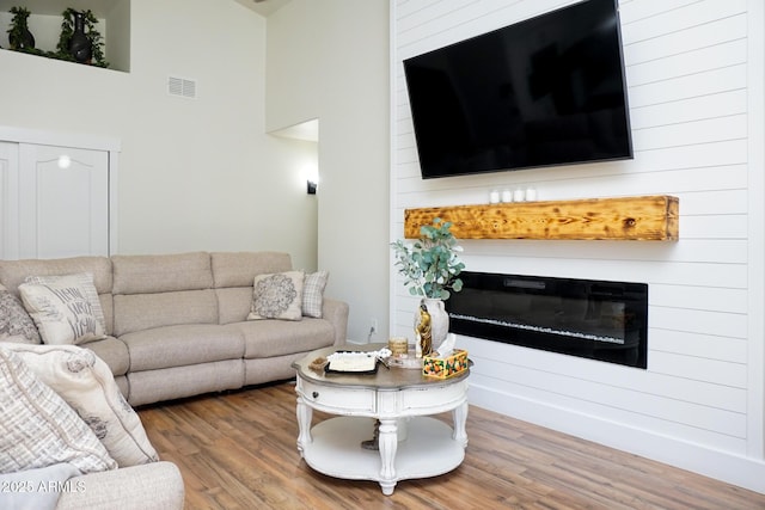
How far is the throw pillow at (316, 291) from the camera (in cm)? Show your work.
Edge pixels: (317, 271), (310, 317)
Real size ≈ 36.6 cm
Size in the image = sqrt((317 - 310)^2 + (317 - 271)^2) = 47 px
Focal length ≈ 540 px
Depth = focal length * real size / size in the image = 540 * 36.6 / 47 = 420.5 cm
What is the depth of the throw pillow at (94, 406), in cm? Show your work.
Edge pixels: (0, 342), (159, 459)
Real size ≈ 42.8 cm
Size in the image = sqrt((159 - 0)^2 + (459 - 342)^2) = 197 px
Depth = focal length * real size / size in the image = 540 * 42.8 / 197 = 117.3 cm
